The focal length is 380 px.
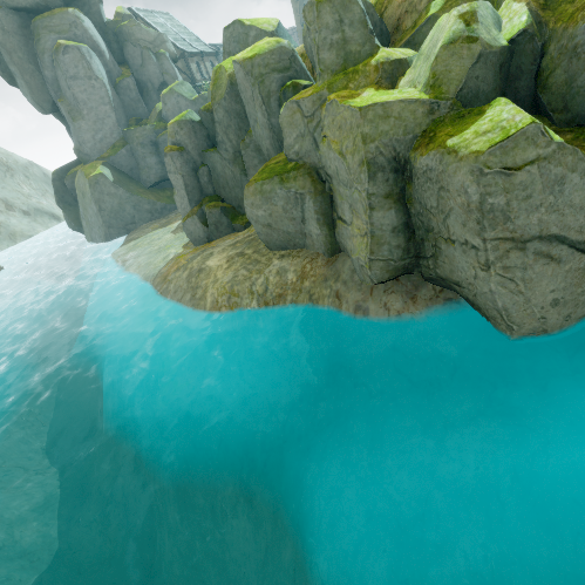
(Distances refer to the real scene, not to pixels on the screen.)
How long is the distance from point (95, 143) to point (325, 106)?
99.2 feet

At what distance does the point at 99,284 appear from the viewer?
24.6 metres

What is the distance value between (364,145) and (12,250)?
5947cm

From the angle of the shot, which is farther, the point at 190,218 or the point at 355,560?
the point at 190,218

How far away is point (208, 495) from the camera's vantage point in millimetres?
12850

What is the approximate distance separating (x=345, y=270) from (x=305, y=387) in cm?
381

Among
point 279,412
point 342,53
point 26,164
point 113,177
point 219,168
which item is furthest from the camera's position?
point 26,164

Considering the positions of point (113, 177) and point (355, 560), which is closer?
point (355, 560)

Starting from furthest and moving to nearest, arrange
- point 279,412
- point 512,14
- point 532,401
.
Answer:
1. point 279,412
2. point 512,14
3. point 532,401

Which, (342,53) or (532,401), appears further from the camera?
(342,53)

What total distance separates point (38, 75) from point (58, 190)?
30.6 feet

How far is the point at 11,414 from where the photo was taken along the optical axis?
2177 centimetres

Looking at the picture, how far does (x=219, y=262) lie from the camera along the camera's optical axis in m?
15.2

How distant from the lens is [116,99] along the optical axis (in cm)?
3417

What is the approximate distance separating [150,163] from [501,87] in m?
31.0

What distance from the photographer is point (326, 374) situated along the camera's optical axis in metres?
11.1

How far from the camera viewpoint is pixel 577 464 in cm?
605

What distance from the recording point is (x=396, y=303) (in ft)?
32.2

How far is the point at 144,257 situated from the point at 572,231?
2163 cm

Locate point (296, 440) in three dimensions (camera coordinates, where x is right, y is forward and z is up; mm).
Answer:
(147, 11124, -4407)

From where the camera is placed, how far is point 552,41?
7.64 meters

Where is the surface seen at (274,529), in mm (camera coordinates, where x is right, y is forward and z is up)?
(-480, 11115, -7050)

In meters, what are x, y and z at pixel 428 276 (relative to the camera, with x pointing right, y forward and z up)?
(3.48, 9.27, 0.41)
